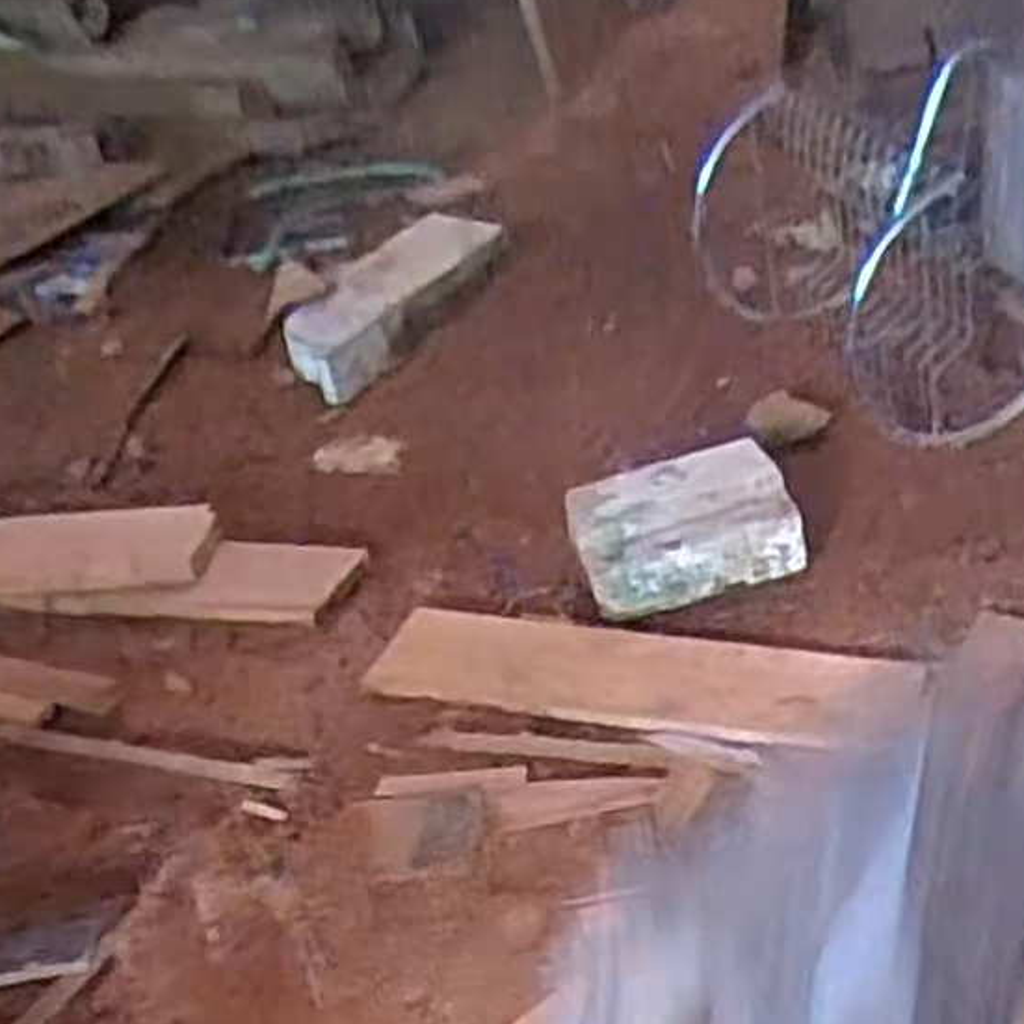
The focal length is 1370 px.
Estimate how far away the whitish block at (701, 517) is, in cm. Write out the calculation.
Endpoints: (580, 563), (795, 500)
Real span ≈ 17.8 cm
Span in the image = √((795 - 580)² + (563 - 500)²) = 224 px
Depth = focal length × real span / span in the image = 1370 × 17.8 / 224 = 108.9 cm
